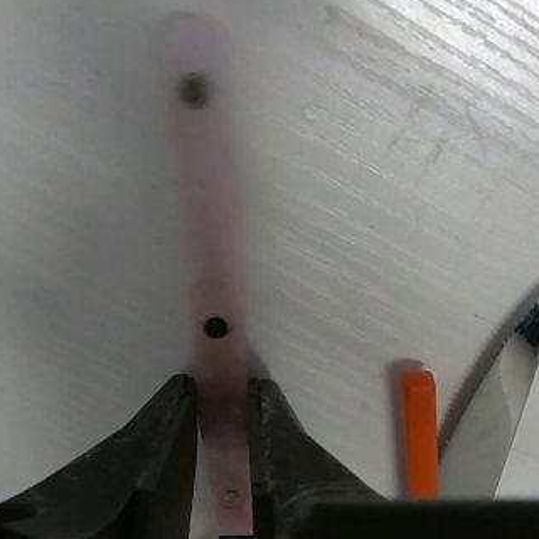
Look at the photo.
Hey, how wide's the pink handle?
0.010 m
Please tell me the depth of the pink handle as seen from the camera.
0.116 m
